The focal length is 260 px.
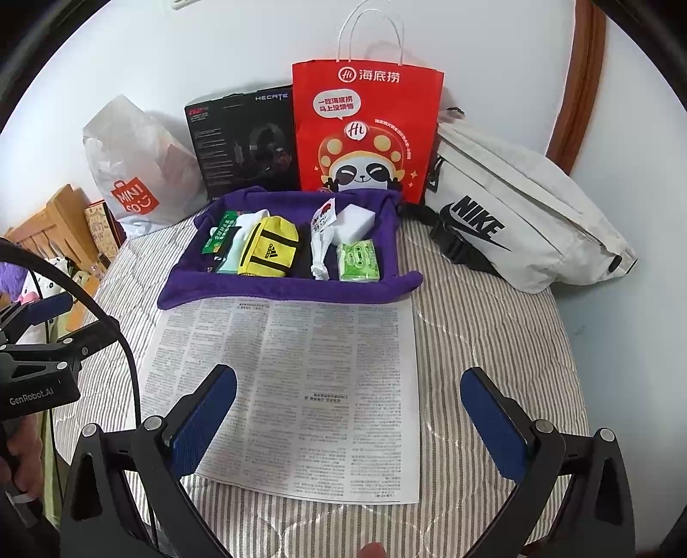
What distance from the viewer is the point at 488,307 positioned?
0.357 m

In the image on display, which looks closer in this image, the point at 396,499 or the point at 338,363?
the point at 396,499

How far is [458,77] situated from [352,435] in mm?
602

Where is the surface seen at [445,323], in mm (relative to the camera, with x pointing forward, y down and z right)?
(341, 44, 130)

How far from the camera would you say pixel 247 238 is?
0.380 meters

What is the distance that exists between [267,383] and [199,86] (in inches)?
21.99

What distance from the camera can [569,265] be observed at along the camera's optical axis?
0.281m

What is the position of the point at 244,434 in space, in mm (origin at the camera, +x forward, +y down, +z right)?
(249, 160, -117)

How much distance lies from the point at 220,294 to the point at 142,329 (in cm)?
15.5

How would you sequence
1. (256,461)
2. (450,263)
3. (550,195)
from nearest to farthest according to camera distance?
(256,461) < (550,195) < (450,263)

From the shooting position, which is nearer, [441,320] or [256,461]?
[256,461]

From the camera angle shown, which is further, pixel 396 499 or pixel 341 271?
pixel 341 271

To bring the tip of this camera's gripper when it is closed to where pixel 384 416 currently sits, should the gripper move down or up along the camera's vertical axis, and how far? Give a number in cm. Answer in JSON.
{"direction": "down", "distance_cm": 10.1}

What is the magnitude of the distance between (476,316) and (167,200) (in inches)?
23.24

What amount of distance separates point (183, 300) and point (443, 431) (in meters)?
0.402

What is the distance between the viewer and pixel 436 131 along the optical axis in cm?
35.4

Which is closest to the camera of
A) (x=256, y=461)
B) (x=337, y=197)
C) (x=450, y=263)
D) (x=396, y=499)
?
(x=396, y=499)

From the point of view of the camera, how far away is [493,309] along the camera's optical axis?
0.356m

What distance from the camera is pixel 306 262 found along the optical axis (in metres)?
0.398

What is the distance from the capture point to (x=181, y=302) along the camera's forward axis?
1.153 ft

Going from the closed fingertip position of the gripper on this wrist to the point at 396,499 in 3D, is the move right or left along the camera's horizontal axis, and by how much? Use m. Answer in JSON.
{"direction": "right", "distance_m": 0.048}

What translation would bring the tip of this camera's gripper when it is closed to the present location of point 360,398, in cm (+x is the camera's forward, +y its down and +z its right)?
(15.1, 8.4, 1.1)

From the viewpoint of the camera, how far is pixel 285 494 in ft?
0.683

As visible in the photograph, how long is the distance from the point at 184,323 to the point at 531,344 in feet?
1.683

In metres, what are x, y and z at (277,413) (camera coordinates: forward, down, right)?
(0.266, 0.137, -0.080)

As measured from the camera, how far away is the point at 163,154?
0.353 metres

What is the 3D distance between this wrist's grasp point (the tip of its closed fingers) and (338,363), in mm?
185
